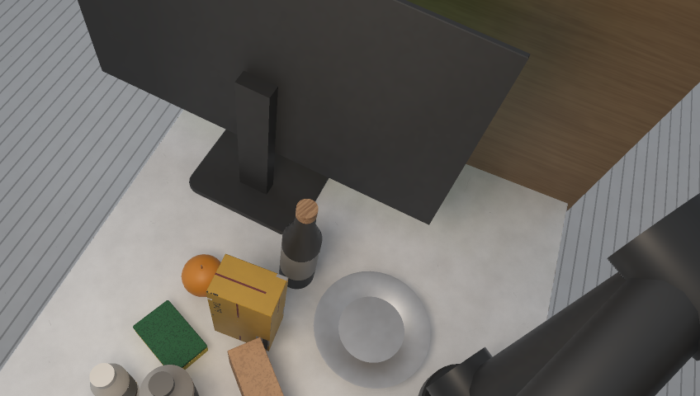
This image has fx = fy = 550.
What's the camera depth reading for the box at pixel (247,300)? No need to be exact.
approx. 28 inches

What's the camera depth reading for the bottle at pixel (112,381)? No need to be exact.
approx. 28 inches

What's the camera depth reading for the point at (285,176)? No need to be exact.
approx. 40 inches

